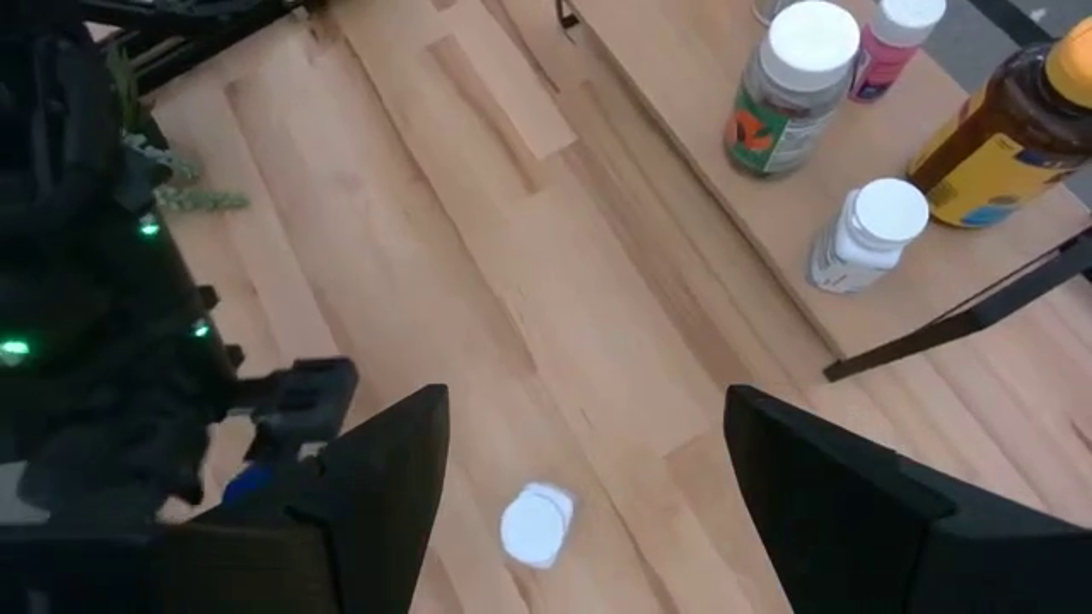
the white bottle at <881, 220> width, estimated (cm): 4.3
the white bottle at <881, 220> major axis length (cm): 8.6
